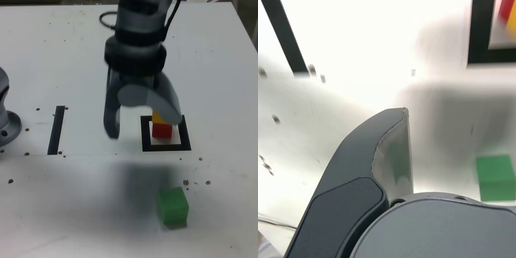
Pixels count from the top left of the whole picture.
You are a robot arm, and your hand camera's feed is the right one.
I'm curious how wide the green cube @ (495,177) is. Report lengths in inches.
~1.6 inches
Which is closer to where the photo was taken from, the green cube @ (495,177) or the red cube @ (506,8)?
the red cube
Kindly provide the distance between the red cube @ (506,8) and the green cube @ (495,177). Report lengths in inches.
~6.7 inches
